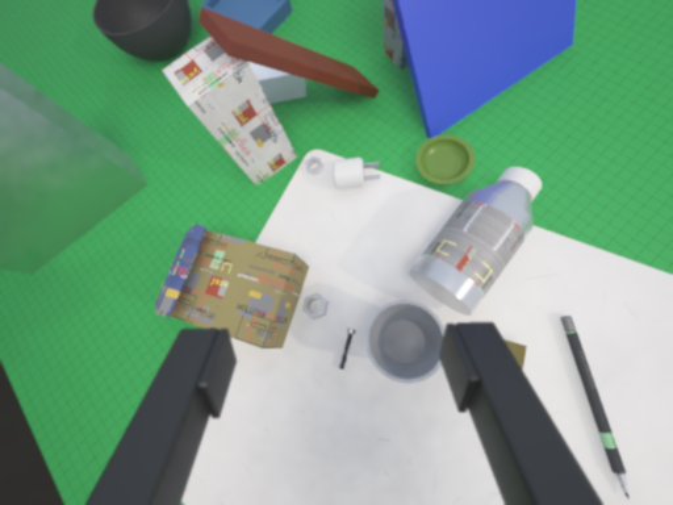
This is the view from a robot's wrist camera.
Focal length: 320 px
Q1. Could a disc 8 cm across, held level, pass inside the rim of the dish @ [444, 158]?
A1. Nope

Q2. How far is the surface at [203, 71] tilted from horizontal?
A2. 0°

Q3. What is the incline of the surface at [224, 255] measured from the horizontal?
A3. 0°

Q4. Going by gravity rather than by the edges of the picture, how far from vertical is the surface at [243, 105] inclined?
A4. 0°

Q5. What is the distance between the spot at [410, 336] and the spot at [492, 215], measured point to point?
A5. 11 cm

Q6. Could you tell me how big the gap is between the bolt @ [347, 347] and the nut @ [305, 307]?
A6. 2 cm

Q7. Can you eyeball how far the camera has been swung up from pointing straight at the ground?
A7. 19°

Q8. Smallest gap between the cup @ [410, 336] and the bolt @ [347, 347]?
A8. 2 cm

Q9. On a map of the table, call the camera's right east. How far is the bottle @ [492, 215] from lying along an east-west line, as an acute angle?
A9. 51°

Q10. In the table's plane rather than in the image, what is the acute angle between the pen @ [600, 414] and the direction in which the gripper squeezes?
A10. 84°

